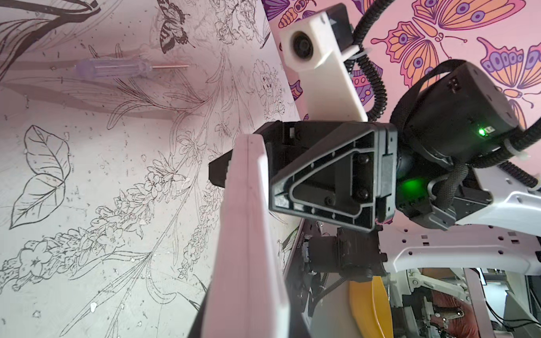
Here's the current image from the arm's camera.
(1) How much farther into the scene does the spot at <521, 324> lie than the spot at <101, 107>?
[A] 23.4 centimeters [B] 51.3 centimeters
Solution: B
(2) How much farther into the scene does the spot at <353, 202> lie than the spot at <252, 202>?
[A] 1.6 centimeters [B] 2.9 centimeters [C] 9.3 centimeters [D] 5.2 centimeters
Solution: C
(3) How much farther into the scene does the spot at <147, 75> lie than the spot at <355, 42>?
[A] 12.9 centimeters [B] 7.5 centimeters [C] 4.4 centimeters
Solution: B
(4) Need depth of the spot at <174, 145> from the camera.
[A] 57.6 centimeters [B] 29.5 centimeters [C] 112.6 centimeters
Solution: B
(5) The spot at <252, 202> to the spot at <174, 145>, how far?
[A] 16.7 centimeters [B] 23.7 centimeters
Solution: B
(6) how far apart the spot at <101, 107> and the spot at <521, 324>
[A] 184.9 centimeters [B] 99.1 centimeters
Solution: B
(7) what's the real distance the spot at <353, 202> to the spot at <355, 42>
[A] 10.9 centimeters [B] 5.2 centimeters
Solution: A
